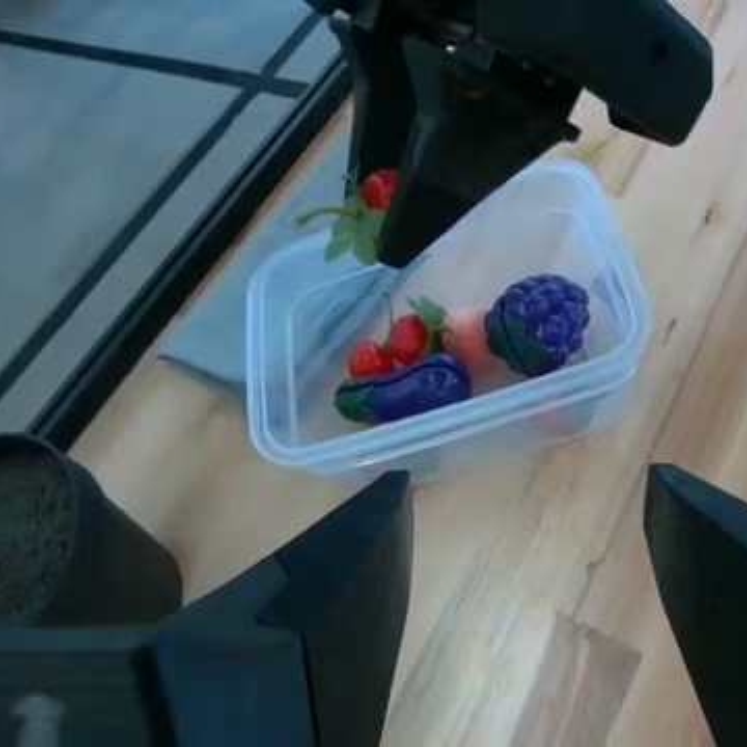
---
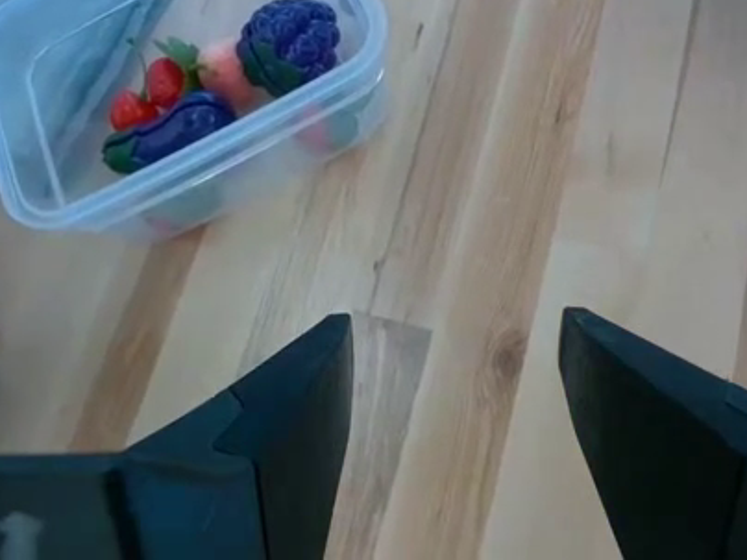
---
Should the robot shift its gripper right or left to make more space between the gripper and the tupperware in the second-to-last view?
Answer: left
